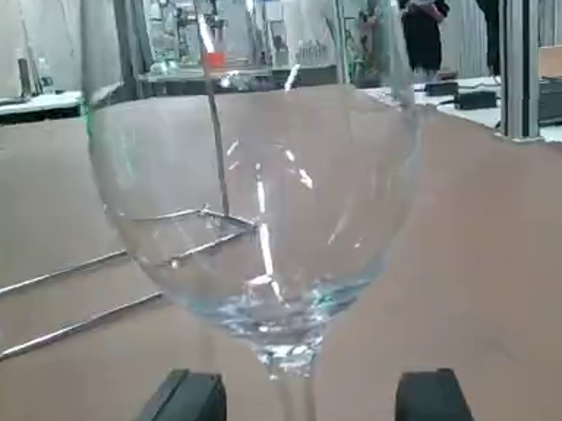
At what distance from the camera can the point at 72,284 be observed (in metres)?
0.472

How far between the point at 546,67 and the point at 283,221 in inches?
68.61

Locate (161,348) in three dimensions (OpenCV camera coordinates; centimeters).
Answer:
(-7.1, 8.3, 34.8)

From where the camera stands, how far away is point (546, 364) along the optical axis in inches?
10.74

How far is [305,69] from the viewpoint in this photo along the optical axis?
11.3 cm

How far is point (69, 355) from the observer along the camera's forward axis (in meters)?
0.355

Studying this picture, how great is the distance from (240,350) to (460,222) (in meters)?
0.254

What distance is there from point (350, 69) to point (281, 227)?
3.6 cm

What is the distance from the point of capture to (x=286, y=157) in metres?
0.116

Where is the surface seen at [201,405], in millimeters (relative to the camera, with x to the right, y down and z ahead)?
(-18, 46, 134)

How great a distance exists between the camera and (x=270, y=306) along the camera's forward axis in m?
0.126

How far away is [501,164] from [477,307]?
0.378m

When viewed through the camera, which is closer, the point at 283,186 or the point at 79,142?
the point at 283,186

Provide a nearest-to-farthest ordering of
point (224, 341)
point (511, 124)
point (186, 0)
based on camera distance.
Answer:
point (186, 0), point (224, 341), point (511, 124)

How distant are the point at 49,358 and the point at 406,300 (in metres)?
0.224

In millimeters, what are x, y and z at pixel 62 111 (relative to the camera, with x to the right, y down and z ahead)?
(-1018, -463, 2801)

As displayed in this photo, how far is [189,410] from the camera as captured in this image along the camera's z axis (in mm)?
132

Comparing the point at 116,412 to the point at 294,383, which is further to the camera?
the point at 116,412

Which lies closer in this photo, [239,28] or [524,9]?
[239,28]

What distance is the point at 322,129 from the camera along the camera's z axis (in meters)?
0.116

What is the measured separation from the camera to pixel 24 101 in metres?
3.023

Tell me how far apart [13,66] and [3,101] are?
3.441ft

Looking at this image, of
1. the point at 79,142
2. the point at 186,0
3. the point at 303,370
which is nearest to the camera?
the point at 186,0
